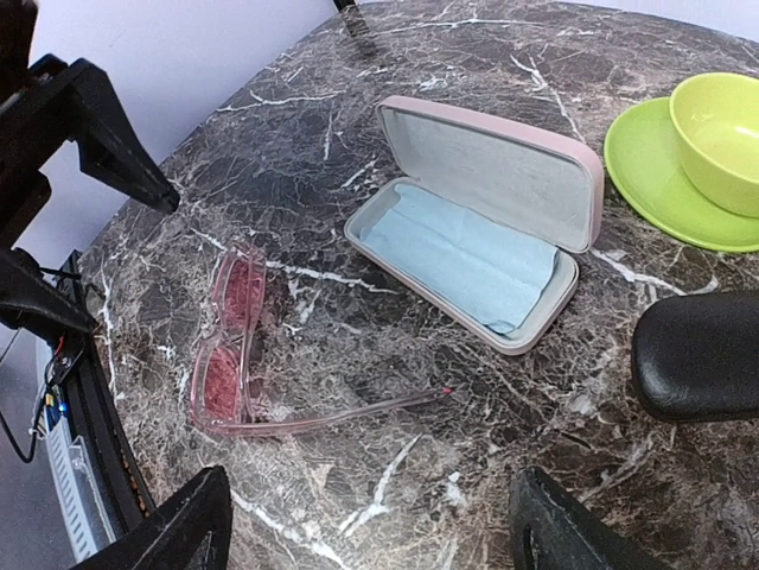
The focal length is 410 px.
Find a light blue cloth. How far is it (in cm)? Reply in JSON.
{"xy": [491, 270], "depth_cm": 24.3}
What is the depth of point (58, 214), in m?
0.55
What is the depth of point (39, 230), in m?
0.54
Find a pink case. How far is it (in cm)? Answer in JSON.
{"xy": [530, 178], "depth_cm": 21.7}
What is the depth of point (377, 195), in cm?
30.6
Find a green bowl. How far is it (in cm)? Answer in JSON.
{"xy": [696, 115], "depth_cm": 20.0}
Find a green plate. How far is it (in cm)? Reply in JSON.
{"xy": [644, 169], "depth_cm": 22.9}
